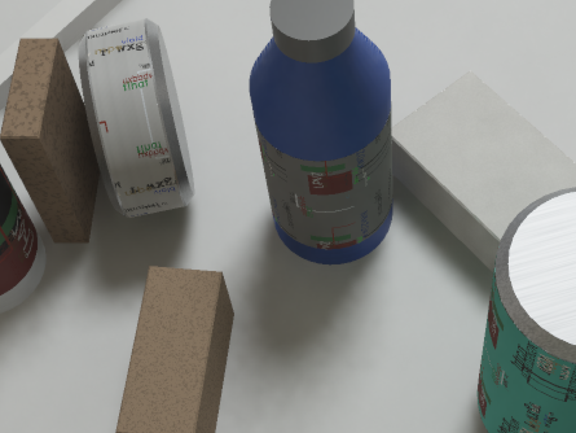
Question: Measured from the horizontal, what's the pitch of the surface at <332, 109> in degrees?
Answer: 64°.

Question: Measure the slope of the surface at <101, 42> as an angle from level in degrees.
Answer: 20°.

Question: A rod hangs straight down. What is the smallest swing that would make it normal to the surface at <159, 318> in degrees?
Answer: 0°.

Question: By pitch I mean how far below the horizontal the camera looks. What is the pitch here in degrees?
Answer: 60°.

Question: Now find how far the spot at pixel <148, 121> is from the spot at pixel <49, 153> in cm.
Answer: 4 centimetres.

